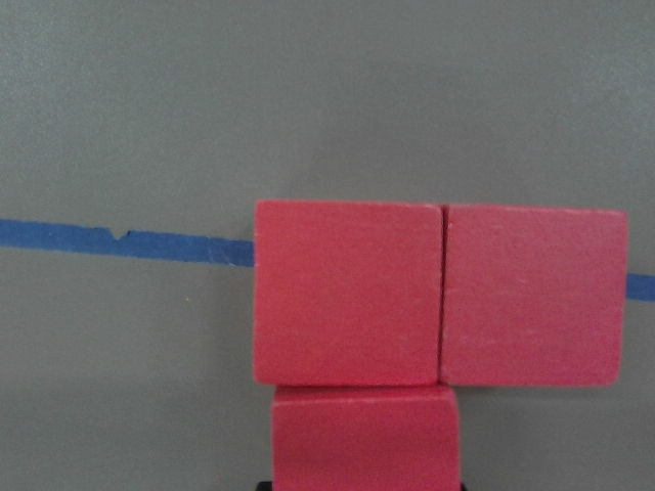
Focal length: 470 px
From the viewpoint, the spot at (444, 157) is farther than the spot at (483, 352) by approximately 4.6 cm.
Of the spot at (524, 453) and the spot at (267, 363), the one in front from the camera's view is the spot at (267, 363).
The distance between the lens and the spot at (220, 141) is 17.4 cm.
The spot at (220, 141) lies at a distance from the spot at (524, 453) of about 16.6 cm.
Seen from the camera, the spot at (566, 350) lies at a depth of 13.3 cm.
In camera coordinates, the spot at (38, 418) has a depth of 17.4 cm.
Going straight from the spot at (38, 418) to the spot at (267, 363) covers 10.6 cm.
